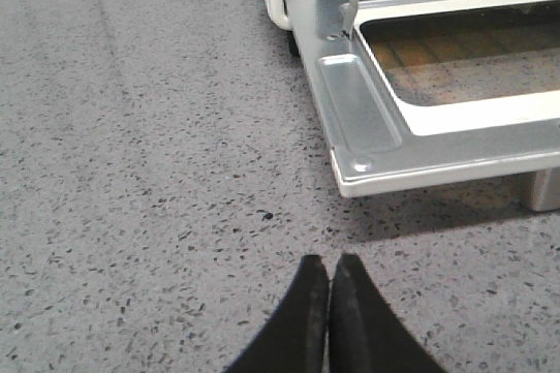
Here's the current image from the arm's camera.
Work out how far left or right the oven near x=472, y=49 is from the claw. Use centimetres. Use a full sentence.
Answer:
To be in line with the oven near x=472, y=49, the fingertips should slide 8.6 cm to the right.
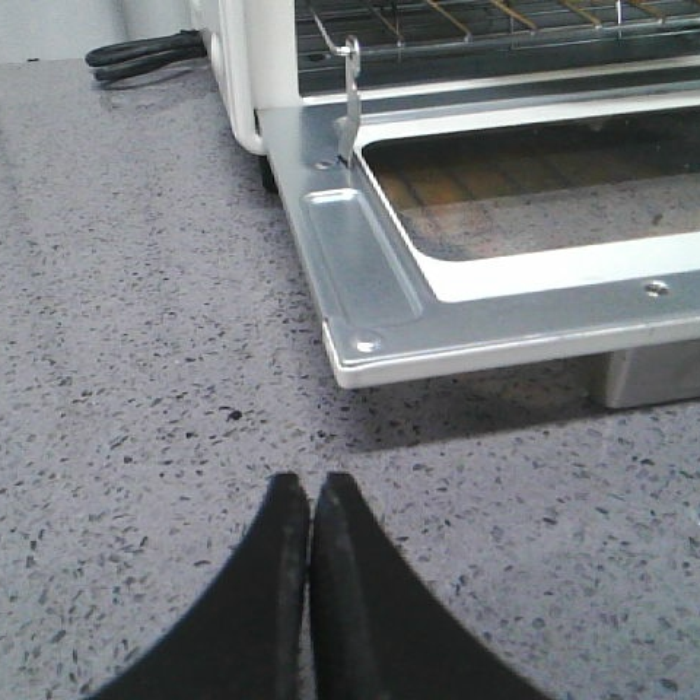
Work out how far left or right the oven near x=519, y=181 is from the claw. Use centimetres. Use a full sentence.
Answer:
To be in line with the oven near x=519, y=181, the fingertips should slide 9.0 cm to the right.
